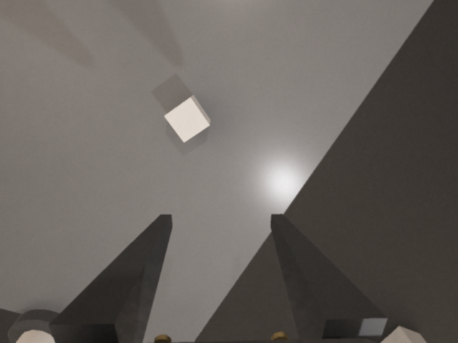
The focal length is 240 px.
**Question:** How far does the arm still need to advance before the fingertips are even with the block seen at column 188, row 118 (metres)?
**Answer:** The block seen at column 188, row 118 is 0.111 metres ahead.

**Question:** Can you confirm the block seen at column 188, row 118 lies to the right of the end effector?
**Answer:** nope

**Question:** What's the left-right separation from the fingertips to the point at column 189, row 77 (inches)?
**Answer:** Around 1.4 inches to the left.

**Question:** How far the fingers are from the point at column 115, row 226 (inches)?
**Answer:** My estimate: 9.0 inches.

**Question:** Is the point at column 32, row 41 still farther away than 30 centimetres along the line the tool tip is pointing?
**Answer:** nope

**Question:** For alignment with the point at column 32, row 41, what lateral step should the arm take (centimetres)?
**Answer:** Roughly 18.9 centimetres to the left for the point at column 32, row 41.

